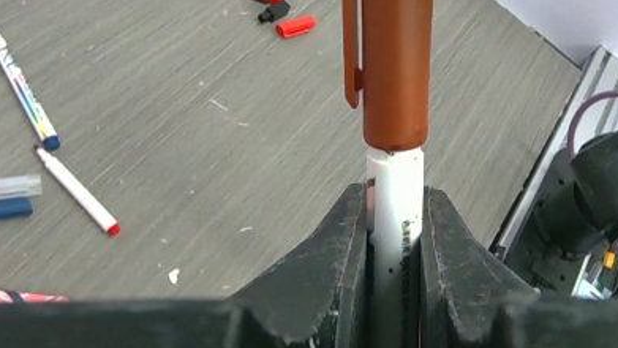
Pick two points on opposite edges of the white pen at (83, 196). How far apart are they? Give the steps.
True size ≈ 8.5 cm
Edge pixels: (37, 147), (117, 232)
Size in the image = √((117 - 37)² + (232 - 147)²) = 117 px
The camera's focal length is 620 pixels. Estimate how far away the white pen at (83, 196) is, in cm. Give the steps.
Distance = focal length · true size / size in the image = 620 · 8.5 / 117 = 45.0 cm
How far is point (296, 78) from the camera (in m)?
0.580
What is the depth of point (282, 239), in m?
0.491
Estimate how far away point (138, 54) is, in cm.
52.0
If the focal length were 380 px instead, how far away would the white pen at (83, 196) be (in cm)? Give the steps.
Distance = focal length · true size / size in the image = 380 · 8.5 / 117 = 27.6 cm
